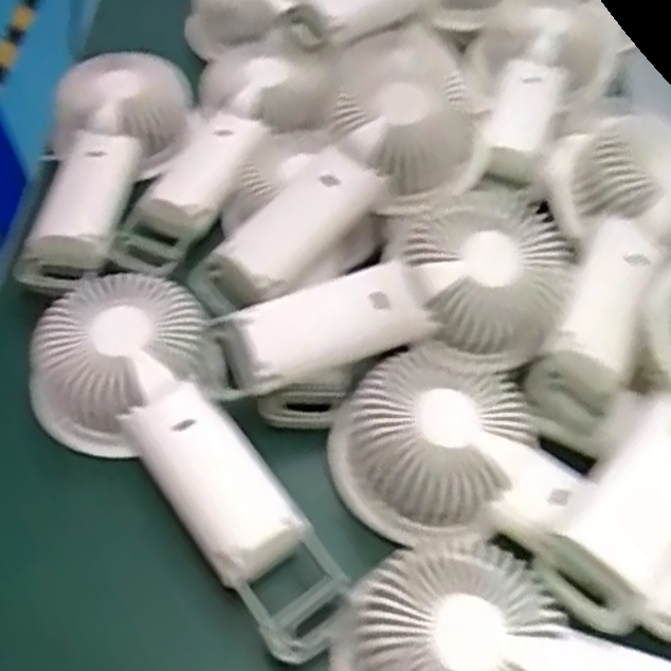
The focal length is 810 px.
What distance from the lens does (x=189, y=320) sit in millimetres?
394

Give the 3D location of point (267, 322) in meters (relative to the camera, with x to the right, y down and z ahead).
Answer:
(-0.031, -0.006, 0.373)

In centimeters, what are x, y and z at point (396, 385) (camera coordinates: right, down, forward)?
(2.7, 2.2, 36.7)

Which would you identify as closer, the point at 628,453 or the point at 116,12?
the point at 628,453

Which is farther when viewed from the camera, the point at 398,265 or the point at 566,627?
the point at 398,265

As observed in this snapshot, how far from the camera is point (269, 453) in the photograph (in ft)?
1.336

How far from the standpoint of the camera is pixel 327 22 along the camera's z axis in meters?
0.493

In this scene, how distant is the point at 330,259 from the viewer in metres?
0.434

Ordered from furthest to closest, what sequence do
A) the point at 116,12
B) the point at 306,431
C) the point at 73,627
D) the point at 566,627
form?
the point at 116,12, the point at 306,431, the point at 73,627, the point at 566,627

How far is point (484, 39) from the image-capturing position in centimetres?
53.0

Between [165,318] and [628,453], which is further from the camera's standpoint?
[165,318]

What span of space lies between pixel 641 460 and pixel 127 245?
11.04 inches

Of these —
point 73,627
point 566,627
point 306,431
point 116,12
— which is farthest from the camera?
point 116,12

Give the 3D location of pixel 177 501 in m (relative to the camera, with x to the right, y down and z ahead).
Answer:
(-0.069, 0.071, 0.357)

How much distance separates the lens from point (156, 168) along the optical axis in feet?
1.604

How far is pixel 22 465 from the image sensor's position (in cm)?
39.3

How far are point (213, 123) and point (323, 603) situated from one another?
28.4cm

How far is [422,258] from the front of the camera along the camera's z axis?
1.272 feet

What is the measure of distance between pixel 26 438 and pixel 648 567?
0.285m

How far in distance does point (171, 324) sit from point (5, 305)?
11.0cm

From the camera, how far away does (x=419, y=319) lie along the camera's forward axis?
383 millimetres

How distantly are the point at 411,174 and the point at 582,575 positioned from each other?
0.208m

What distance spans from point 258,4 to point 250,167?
146mm
